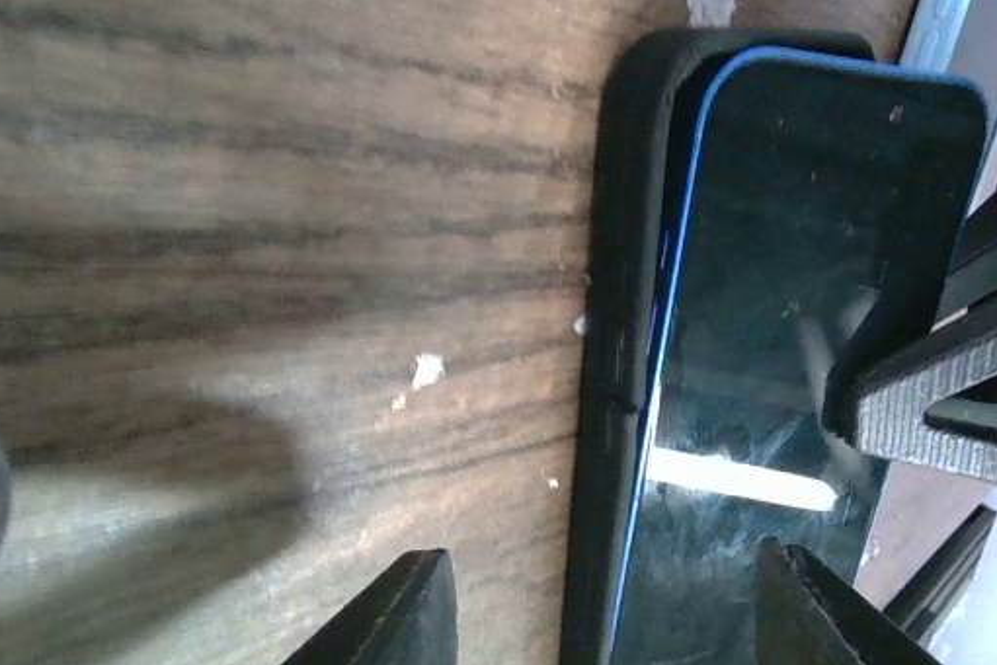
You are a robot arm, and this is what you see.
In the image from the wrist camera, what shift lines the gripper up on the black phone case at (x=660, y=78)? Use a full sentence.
The alignment correction needed for the black phone case in the gripper frame is 0.3 inches to the right and 2.2 inches up.

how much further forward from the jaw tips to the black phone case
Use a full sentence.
The gripper's remaining advance to be level with the black phone case is 1.7 inches.

